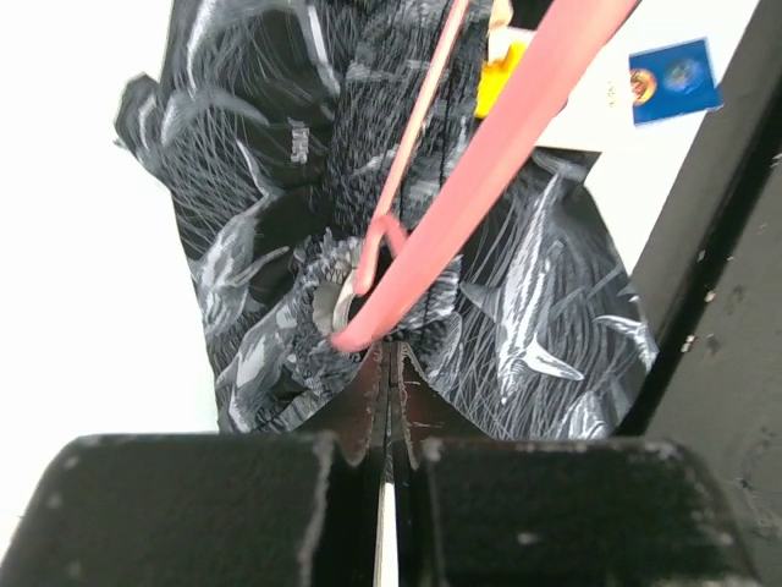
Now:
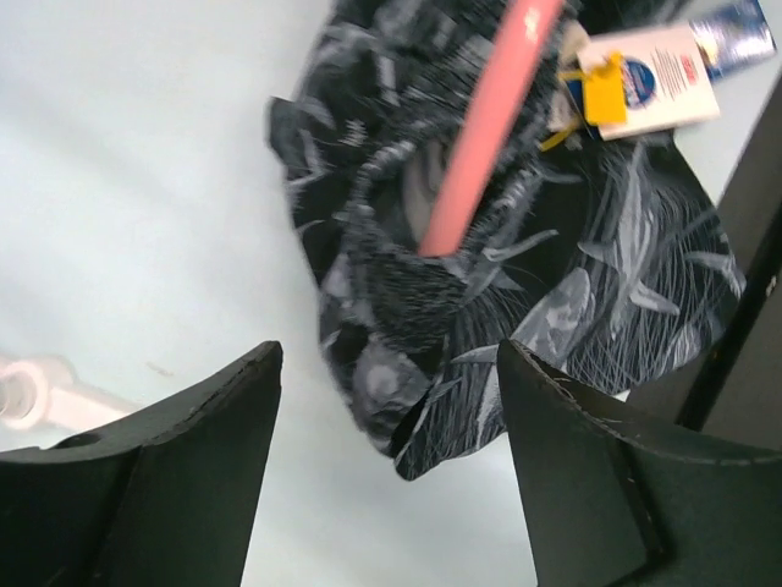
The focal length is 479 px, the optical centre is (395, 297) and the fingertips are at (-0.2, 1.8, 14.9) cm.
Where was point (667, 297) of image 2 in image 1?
[573, 365]
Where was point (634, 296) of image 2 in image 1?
[532, 361]
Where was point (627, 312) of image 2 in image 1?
[523, 377]
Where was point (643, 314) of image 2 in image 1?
[543, 380]
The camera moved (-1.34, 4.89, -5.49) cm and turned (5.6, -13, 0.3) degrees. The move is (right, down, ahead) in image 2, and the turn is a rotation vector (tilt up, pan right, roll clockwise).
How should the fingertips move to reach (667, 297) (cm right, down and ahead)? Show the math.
In image 1: (573, 365)
Lens distortion: small
With the camera's turn undone = (573, 365) rotated by (-5.6, 13, -0.3) degrees = (717, 424)
Shift in y = 424 − 297 = 127 px
Pixels from centre = 424 − 297 = 127 px
Depth = (focal length × move down − pixels from centre × move ahead) ÷ shift = (479 × 4.89 − 127 × (-5.49)) ÷ 127 = (2342.31 − (-697.23)) ÷ 127 = 3039.54 ÷ 127 = 23.9 cm
Right of the camera ≈ 13.8 cm
Down from the camera ≈ 0.0 cm
From the fingertips = (right, down, depth) − fingertips = (13.8, 0.0, 23.9) − (-0.2, 1.8, 14.9) = (14.0, -1.8, 9.0) cm
Between the fingers? no
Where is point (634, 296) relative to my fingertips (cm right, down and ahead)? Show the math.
In image 1: (532, 361)
Lens distortion: small
With the camera's turn undone = (532, 361) rotated by (-5.6, 13, -0.3) degrees = (665, 417)
Shift in y = 417 − 296 = 121 px
Pixels from centre = 417 − 297 = 120 px
Depth = (focal length × move down − pixels from centre × move ahead) ÷ shift = (479 × 4.89 − 120 × (-5.49)) ÷ 121 = (2342.31 − (-658.8)) ÷ 121 = 3001.11 ÷ 121 = 24.8 cm
Right of the camera = (x − centre x) × depth ÷ focal length = (634 − 395) × 24.8 ÷ 479 = 12.4 cm
Down from the camera = (y − centre y) × depth ÷ focal length = (296 − 297) × 24.8 ÷ 479 = -0.1 cm
From the fingertips = (right, down, depth) − fingertips = (12.4, -0.1, 24.8) − (-0.2, 1.8, 14.9) = (12.6, -1.9, 9.9) cm
Between the fingers? no
